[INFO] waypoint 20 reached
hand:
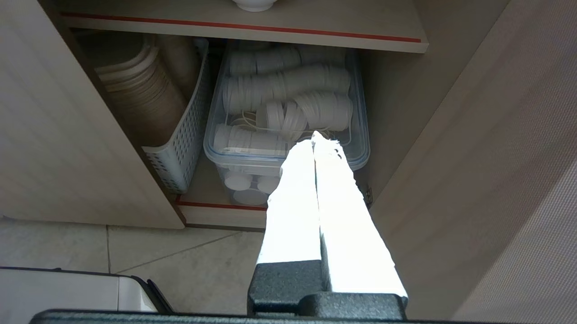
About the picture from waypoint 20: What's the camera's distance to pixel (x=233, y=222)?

The camera is 0.698 m from pixel (x=233, y=222).

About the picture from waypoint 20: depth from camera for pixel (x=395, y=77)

About 0.484 m.

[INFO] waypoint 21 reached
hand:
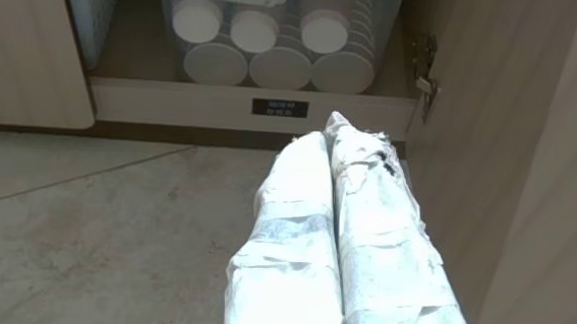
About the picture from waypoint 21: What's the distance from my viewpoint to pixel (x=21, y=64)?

Maybe 0.762 m.

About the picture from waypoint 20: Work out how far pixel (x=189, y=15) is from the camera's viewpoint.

The camera is 0.405 m from pixel (x=189, y=15).

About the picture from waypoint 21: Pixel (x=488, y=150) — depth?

Estimated at 0.579 m.

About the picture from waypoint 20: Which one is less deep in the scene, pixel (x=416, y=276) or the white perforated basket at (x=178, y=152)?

Pixel (x=416, y=276) is closer to the camera.

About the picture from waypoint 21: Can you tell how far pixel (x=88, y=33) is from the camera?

The camera is 0.822 m from pixel (x=88, y=33).

